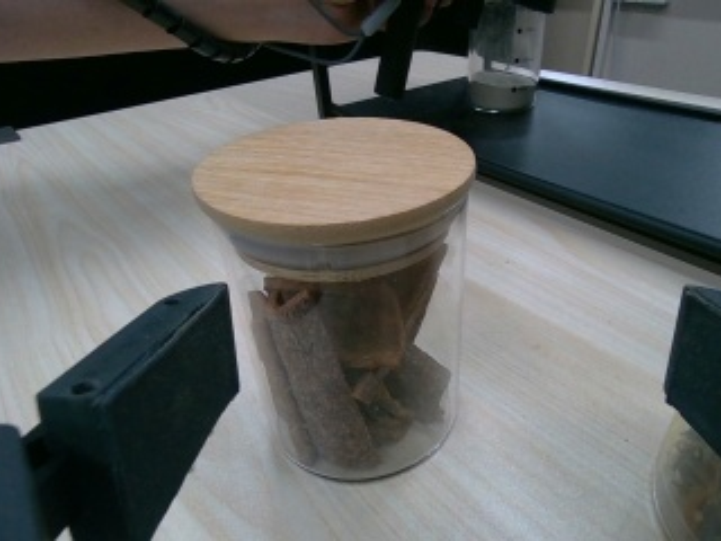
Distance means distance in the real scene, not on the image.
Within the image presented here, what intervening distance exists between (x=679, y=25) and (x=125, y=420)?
1802 millimetres

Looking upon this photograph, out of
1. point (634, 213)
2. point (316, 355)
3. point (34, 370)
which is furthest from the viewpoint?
point (634, 213)

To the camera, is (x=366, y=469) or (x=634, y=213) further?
(x=634, y=213)

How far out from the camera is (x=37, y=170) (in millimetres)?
387

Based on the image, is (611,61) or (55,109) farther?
(611,61)

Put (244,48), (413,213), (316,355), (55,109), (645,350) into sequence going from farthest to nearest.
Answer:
(55,109) → (244,48) → (645,350) → (316,355) → (413,213)

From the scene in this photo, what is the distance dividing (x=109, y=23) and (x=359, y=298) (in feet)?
0.94

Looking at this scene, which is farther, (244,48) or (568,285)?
(244,48)

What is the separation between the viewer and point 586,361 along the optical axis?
17.5 cm

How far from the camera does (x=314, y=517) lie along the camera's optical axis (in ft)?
0.45

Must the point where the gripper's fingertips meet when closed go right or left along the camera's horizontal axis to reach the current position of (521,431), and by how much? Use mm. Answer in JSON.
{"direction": "right", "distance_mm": 33}

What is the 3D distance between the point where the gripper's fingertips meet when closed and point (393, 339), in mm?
16

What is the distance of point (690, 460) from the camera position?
110mm

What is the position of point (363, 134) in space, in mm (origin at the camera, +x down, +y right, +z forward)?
(-38, 1, 137)

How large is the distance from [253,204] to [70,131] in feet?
1.46

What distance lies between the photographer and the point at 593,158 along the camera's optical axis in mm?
308

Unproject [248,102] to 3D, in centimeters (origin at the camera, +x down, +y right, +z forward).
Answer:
(-17.3, -11.3, 51.6)

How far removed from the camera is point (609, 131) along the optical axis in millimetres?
346

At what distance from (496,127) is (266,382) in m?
0.30

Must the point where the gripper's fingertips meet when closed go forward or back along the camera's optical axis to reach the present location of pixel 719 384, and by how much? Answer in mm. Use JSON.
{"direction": "back", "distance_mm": 36}

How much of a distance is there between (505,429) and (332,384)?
0.07 m

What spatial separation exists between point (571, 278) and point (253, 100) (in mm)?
408

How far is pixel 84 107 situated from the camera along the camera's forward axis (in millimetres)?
595

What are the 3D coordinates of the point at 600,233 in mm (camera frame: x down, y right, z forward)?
(-20, 128, 250)

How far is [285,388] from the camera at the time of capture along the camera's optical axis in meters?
0.13

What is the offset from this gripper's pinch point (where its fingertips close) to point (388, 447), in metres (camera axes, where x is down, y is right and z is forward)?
(0.043, -0.011, 0.027)

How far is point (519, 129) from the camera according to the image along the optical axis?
364 millimetres
